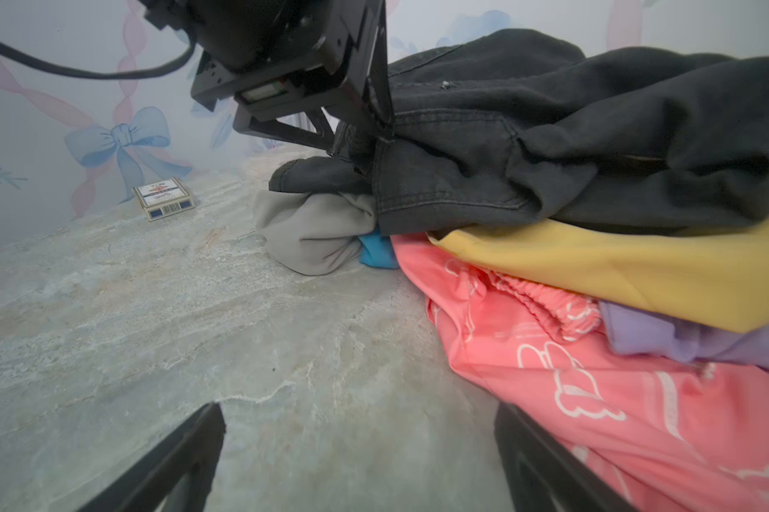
toward the lilac cloth at (638, 331), the camera-relative depth direction for the grey cloth at (311, 226): closer
Pushing the pink printed cloth at (678, 431) to the grey cloth at (311, 226) moves it, in depth from the camera, farther
The lilac cloth at (638, 331) is out of line with the gripper, and to fix that it must be moved in the image to the left.
Gripper direction (vertical, image) to get closer to the pink printed cloth at (678, 431): down.
In the photo, the grey cloth at (311, 226) appears, relative to the pink printed cloth at (678, 431), more to the left.
Along the image's vertical axis, the lilac cloth at (638, 331) is displaced from the grey cloth at (311, 226) in this direction: down.
